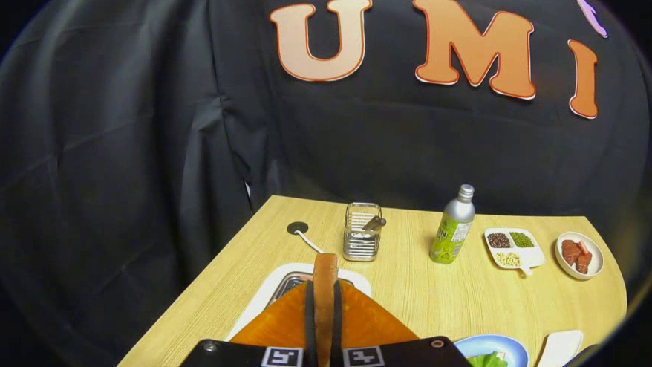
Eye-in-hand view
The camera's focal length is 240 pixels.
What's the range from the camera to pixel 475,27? 402 millimeters from the camera.
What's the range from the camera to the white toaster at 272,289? 225 millimeters from the camera.
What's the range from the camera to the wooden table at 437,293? 372 millimeters from the camera.
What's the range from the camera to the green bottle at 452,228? 397 millimeters from the camera.
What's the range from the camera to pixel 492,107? 507 millimeters from the camera.
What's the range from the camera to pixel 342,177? 786 millimeters from the camera.
